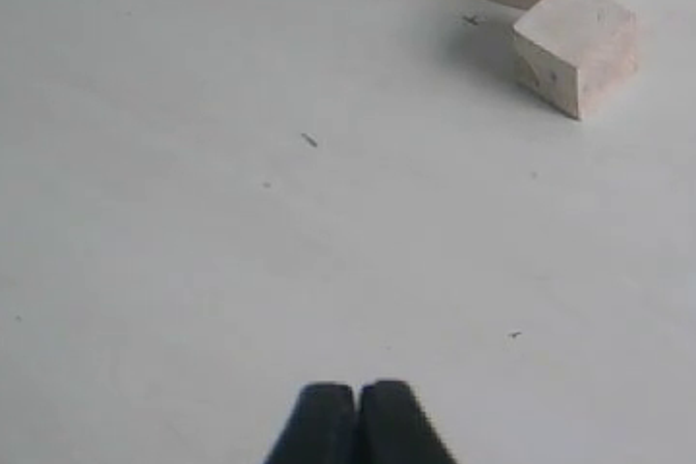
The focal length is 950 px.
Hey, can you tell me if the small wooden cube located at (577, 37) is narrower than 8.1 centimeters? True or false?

true

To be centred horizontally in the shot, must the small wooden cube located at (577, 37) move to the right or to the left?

left

